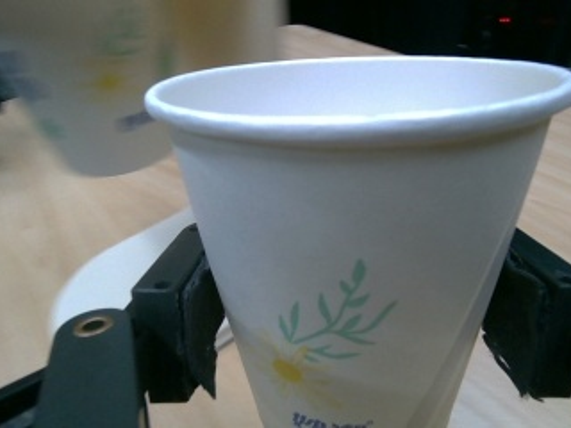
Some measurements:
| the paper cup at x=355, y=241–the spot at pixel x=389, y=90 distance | 60 millimetres. |
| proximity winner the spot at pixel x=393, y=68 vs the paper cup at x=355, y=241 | The paper cup at x=355, y=241. |
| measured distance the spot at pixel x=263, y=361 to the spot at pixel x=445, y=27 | 1838 millimetres. |
